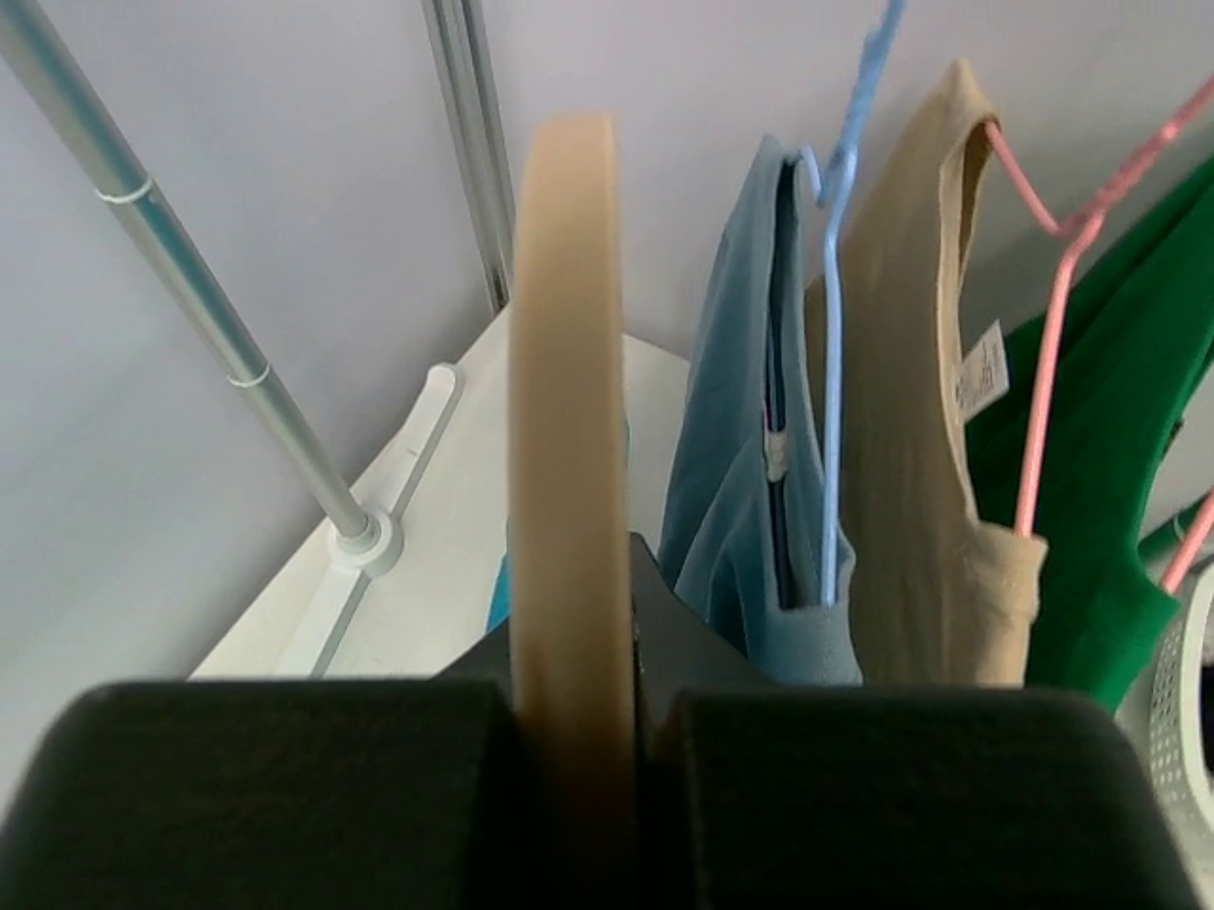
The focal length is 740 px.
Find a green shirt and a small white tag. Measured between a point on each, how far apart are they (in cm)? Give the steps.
Green shirt: pixel (1140, 313), depth: about 35.8 cm
Small white tag: pixel (983, 383), depth: about 28.3 cm
Offset across the image: about 12.3 cm
Depth offset = 35.8 - 28.3 = 7.5 cm
Total distance = sqrt(offset across the image^2 + depth offset^2) = sqrt(12.3^2 + 7.5^2) = 14.4 cm
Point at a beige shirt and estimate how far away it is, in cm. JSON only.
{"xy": [945, 579], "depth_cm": 25.8}
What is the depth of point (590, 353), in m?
0.066
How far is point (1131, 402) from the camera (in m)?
0.298
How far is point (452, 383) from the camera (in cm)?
69.6
